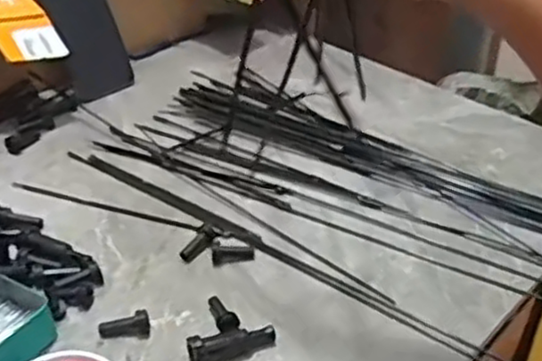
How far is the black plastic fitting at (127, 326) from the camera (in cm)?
53.8
